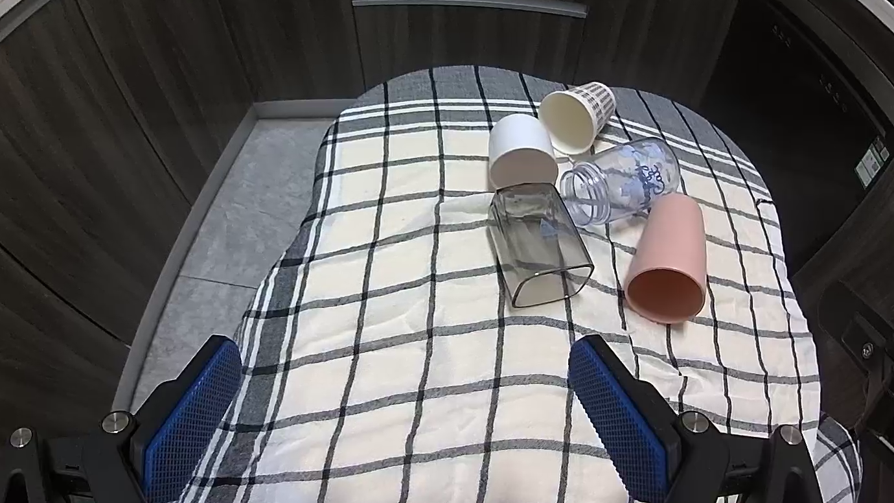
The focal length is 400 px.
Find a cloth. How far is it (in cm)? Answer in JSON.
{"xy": [403, 462], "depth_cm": 25.0}
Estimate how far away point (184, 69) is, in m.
0.827
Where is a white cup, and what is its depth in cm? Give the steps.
Position in the image: (519, 140)
Opposite edges: (489, 152), (552, 147)
Apparent size = sqrt((552 - 489)^2 + (152 - 147)^2) = 63 px
Physical size: about 6.0 cm
Distance = focal length * physical size / apparent size = 400 * 6.0 / 63 = 38.1 cm
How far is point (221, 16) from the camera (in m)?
0.925
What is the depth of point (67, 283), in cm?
53.0
